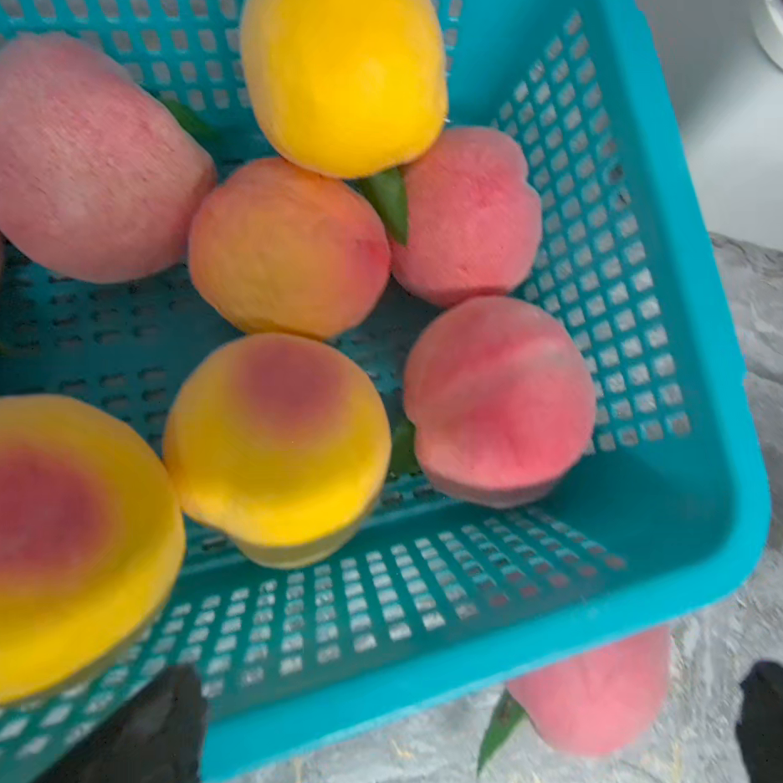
Can I get the width of the pink peach near x=498, y=376?
Answer: 70mm
